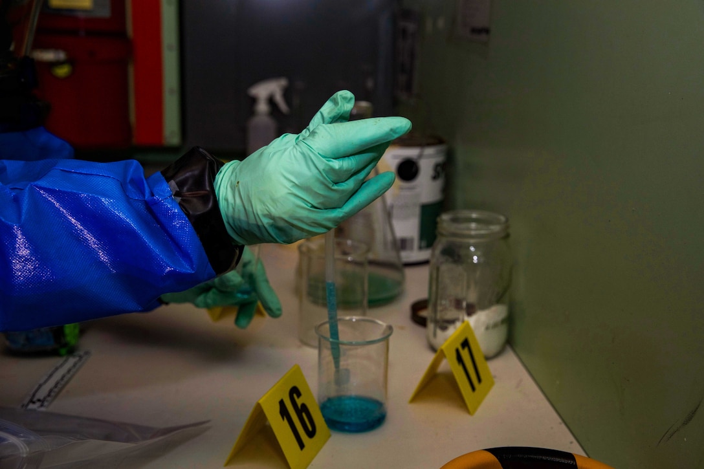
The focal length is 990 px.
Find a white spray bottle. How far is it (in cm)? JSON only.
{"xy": [263, 111], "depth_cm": 180.3}
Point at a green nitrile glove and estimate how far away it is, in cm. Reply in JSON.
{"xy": [308, 176], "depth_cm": 91.1}
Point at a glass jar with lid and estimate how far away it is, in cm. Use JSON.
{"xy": [471, 279], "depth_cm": 117.3}
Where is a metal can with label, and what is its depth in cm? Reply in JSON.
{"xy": [415, 193], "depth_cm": 143.4}
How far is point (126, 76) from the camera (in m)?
1.790
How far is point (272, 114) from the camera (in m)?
1.839
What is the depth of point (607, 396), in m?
0.965
